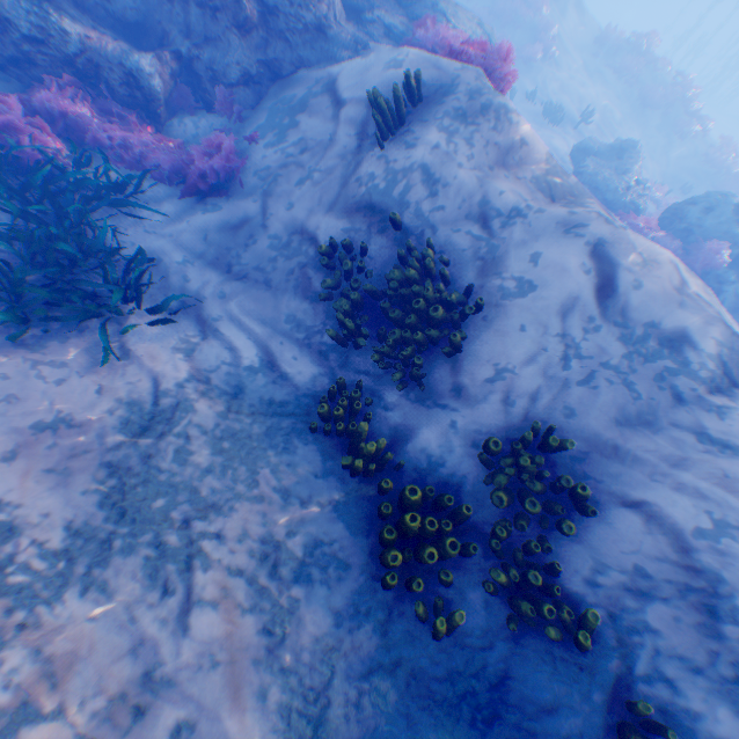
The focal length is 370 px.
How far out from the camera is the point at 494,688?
3656 millimetres

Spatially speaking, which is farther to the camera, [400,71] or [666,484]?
[400,71]

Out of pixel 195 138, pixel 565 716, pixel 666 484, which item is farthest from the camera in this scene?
pixel 195 138

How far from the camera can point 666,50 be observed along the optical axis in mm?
51693

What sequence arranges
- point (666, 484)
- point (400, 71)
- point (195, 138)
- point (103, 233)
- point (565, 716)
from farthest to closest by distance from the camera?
1. point (195, 138)
2. point (400, 71)
3. point (103, 233)
4. point (666, 484)
5. point (565, 716)

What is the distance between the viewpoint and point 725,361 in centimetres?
489

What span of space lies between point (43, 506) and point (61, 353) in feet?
7.07

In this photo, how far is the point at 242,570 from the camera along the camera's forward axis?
384 centimetres

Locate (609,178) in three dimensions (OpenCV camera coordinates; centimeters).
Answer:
(794, -629, 1224)

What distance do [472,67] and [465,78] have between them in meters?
0.65

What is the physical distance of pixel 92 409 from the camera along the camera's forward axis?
183 inches

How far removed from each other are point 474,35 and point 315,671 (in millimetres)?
13064

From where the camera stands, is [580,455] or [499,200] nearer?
[580,455]

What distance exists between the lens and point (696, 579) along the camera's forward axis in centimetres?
361

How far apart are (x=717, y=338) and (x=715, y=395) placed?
803 millimetres

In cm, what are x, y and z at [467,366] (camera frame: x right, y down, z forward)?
(142, -4, 539)

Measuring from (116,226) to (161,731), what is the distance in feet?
22.1

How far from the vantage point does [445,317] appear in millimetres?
5422

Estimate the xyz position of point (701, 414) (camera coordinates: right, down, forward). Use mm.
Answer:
(4053, 545, 4528)

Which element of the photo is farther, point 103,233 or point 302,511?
point 103,233

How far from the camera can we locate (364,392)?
18.5ft

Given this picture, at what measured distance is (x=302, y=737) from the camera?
10.3 feet

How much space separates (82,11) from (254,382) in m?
7.91
